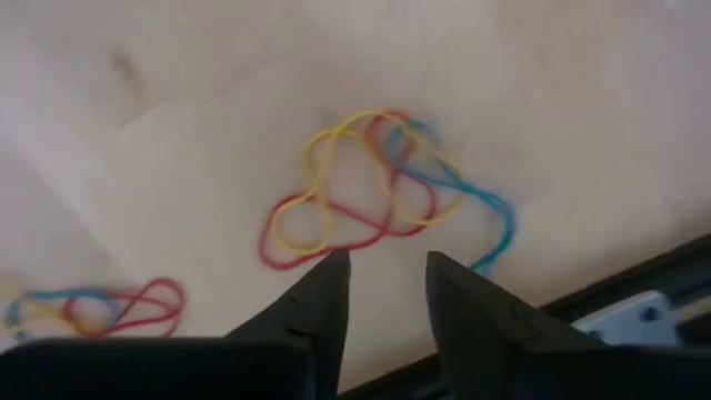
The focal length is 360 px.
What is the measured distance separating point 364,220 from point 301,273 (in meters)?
0.047

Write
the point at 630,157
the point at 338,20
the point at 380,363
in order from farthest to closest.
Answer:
the point at 380,363
the point at 630,157
the point at 338,20

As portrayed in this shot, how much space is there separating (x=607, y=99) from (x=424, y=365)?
17.3 centimetres

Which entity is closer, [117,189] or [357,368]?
[117,189]

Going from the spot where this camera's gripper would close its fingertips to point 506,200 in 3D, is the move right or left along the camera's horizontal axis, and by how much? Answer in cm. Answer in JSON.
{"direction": "right", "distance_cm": 6.7}

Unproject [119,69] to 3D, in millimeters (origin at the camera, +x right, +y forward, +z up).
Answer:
(-111, 166, 61)

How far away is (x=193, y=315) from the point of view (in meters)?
0.209

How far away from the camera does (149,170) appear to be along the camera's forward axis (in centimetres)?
18.2

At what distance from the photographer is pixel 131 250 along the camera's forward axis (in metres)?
0.196

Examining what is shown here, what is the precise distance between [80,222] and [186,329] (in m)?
0.082

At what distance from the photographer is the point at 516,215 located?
0.190m

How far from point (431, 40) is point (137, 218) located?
174mm

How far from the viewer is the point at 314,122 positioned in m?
0.175

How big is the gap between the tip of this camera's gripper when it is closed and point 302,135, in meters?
0.092

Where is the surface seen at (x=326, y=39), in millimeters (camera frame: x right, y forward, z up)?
(-14, 163, 73)

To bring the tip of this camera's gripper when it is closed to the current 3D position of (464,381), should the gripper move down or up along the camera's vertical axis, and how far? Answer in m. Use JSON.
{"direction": "down", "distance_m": 0.021}

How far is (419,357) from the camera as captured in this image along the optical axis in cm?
21.9

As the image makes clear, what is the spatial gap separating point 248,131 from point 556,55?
15.0cm

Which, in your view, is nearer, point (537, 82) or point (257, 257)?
point (537, 82)

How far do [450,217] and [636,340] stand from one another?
0.117 m

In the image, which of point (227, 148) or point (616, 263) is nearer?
point (227, 148)

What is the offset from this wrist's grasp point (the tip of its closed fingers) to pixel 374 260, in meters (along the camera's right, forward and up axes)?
(-0.001, 0.089, -0.014)

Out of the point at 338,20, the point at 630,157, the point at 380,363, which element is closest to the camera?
the point at 338,20

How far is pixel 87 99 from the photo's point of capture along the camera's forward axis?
0.170 m

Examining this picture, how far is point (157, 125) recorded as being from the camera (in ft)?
0.572

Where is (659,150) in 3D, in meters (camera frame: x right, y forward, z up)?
(0.153, 0.180, 0.025)

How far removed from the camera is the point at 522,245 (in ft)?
0.641
